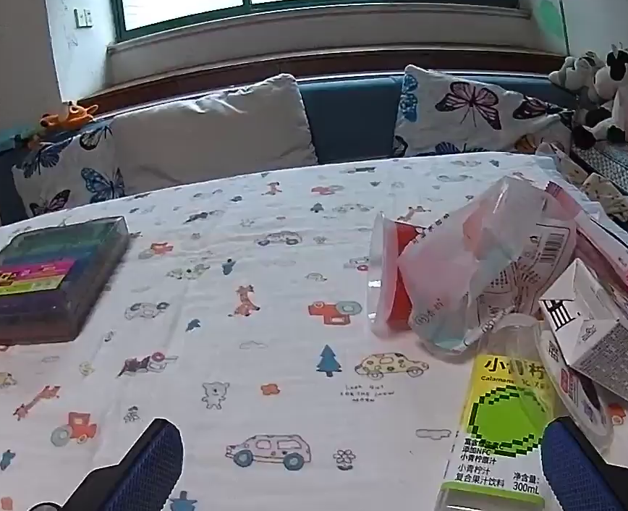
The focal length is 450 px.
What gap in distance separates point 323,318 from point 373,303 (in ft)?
0.148

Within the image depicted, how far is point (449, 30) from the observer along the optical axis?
1880 millimetres

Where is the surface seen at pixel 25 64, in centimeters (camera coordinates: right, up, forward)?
(-111.9, 75.5, 133.7)

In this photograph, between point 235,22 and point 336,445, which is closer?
point 336,445

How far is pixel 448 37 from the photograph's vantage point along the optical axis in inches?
74.53

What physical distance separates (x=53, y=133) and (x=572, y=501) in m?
1.713

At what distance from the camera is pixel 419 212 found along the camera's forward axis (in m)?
0.533

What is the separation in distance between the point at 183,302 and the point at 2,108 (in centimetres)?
162.5

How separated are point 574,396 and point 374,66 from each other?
163.6cm

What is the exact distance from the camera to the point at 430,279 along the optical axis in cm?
28.9

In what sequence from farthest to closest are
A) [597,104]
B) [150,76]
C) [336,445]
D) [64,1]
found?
[150,76] → [64,1] → [597,104] → [336,445]

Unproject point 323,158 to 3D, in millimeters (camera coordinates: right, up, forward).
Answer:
(28, 311, 1402)

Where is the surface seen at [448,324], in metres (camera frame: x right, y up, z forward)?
(0.093, -0.047, 0.294)

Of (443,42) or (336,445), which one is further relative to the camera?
(443,42)

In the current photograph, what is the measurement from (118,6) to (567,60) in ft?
6.779

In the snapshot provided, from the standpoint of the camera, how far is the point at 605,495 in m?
0.067

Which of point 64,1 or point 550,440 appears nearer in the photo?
point 550,440

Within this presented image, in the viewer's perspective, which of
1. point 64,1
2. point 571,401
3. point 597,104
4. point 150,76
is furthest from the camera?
point 150,76

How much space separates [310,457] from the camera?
25.3 centimetres

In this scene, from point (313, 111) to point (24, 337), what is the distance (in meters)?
1.150

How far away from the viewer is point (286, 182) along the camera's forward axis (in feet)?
2.218

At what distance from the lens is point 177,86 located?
1.638m

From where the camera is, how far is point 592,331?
0.209 meters
